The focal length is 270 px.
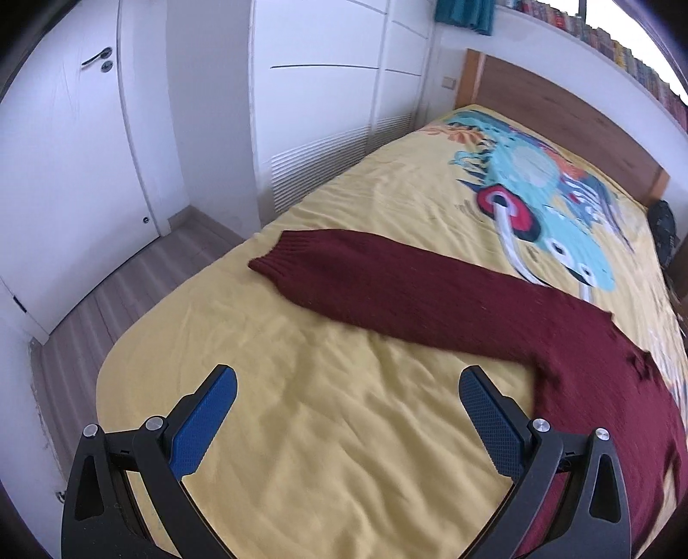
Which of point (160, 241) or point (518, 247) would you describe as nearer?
point (518, 247)

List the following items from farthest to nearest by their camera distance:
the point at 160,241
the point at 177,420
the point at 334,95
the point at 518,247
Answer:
the point at 160,241
the point at 334,95
the point at 518,247
the point at 177,420

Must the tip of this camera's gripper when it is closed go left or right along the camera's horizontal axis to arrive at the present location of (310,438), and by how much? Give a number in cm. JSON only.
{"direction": "left", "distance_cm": 3.0}

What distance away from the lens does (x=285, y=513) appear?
0.502ft

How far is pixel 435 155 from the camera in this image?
643 millimetres

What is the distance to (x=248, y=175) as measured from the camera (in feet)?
2.364

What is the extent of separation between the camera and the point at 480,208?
0.462 meters

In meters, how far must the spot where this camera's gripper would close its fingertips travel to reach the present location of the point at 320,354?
0.127

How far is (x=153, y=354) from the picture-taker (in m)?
0.238

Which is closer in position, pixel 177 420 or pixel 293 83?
pixel 177 420

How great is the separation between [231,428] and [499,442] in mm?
217

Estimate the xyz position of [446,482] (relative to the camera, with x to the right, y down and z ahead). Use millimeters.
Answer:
(88, 167, 172)

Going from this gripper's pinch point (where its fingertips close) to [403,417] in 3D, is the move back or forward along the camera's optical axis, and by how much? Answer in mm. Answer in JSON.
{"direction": "forward", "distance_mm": 85}

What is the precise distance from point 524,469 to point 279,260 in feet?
1.077

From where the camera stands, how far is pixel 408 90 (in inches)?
46.64

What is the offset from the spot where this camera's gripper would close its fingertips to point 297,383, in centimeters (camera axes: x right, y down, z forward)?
(-4.4, 5.2, 10.2)

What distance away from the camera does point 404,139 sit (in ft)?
2.409

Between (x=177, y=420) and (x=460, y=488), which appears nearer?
(x=177, y=420)

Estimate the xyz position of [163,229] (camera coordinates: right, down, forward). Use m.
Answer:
(-0.889, -0.296, 1.043)

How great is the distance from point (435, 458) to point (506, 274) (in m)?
0.278

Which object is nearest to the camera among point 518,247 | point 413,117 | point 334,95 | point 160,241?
point 518,247

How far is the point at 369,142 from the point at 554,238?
3.301 ft

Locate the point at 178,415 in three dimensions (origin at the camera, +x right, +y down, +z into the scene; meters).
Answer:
(-0.054, 0.041, 0.066)

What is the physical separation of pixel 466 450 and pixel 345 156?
115.2 centimetres

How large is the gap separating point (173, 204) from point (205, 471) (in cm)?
125.5

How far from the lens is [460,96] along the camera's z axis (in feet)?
3.830

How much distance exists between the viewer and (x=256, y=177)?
28.08 inches
